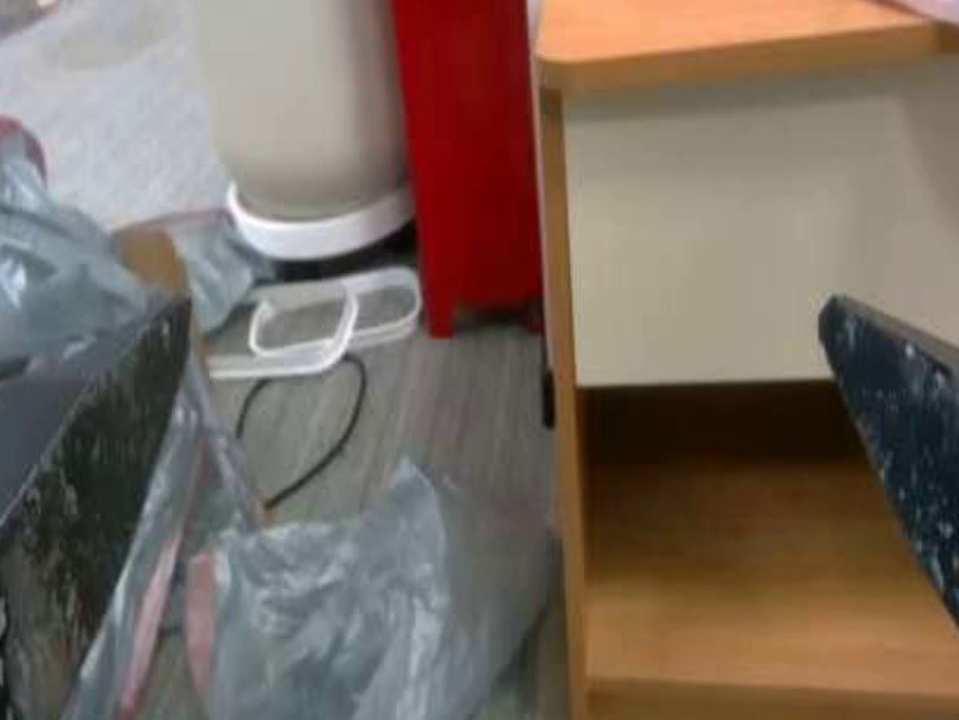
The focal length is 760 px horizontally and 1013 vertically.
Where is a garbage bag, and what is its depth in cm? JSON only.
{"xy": [349, 642], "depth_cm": 60.5}
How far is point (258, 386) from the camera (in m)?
1.032
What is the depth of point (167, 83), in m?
2.203
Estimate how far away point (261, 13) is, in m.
1.009
